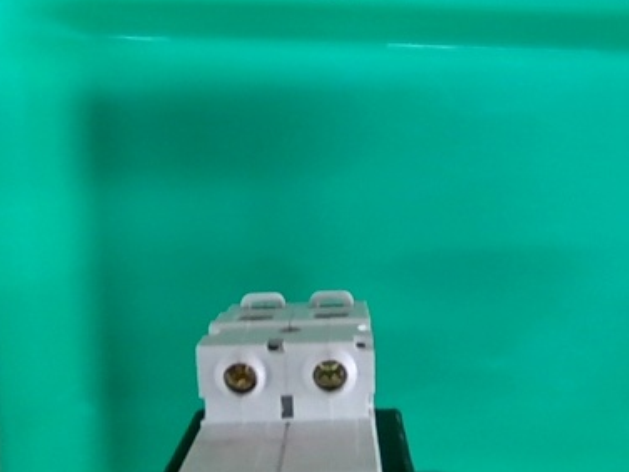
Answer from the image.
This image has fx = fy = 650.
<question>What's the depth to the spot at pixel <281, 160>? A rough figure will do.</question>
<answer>0.21 m</answer>
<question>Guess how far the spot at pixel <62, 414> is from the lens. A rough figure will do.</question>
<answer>0.22 m</answer>
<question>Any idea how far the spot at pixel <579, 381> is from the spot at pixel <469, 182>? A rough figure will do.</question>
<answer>0.08 m</answer>
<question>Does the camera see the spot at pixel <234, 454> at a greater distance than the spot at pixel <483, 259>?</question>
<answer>no</answer>
